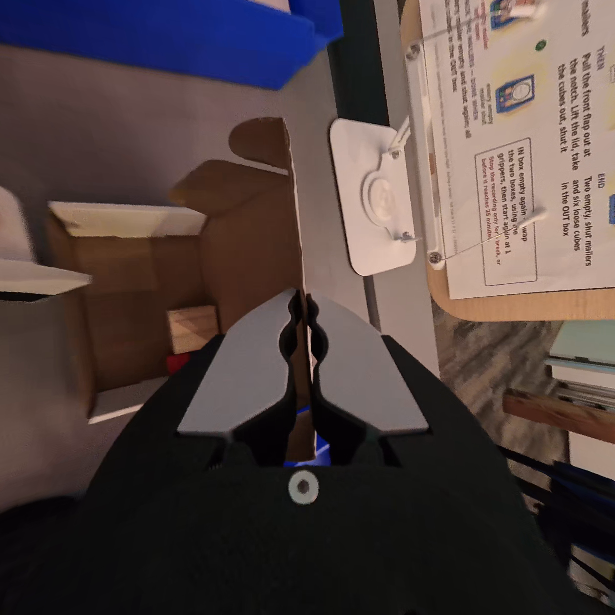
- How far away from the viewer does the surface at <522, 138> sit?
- 22.4 cm
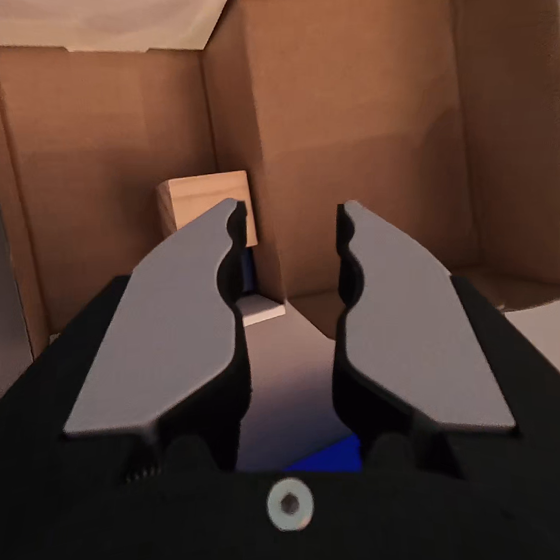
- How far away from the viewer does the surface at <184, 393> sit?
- 7.2 cm
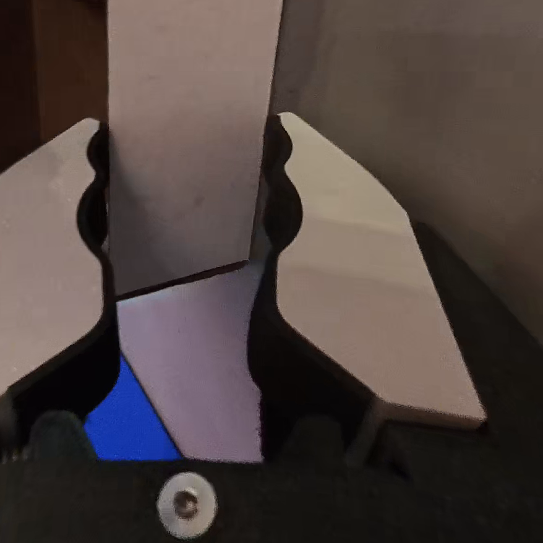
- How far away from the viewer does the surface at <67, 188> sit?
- 9.2 cm
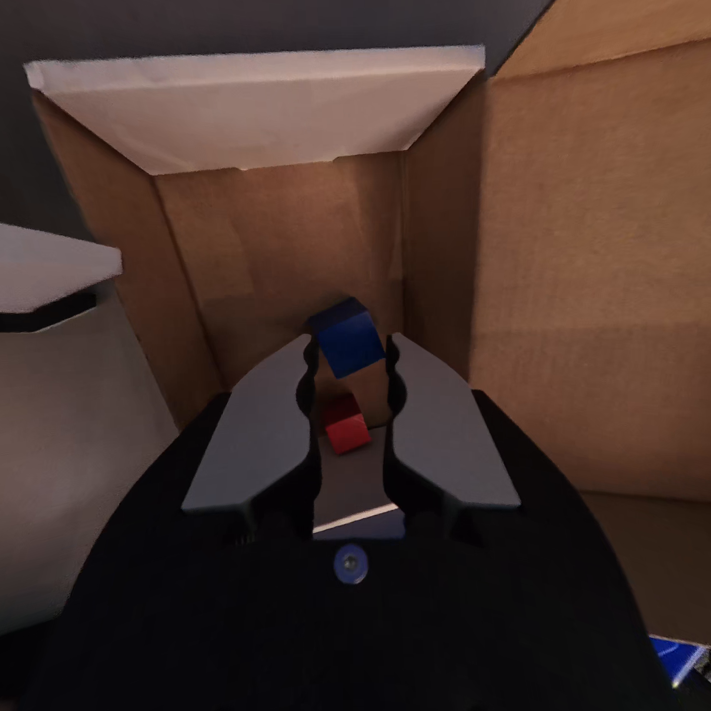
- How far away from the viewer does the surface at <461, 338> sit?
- 11.6 cm
